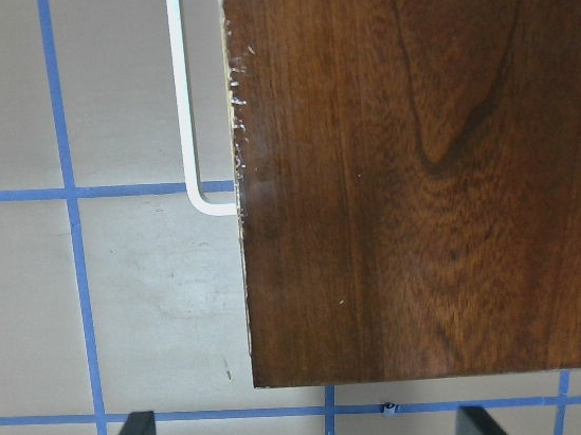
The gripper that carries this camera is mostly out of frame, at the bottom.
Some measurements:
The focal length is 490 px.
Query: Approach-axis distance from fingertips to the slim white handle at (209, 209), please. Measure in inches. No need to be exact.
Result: 6in more.
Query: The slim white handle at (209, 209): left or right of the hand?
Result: Left, that's it.
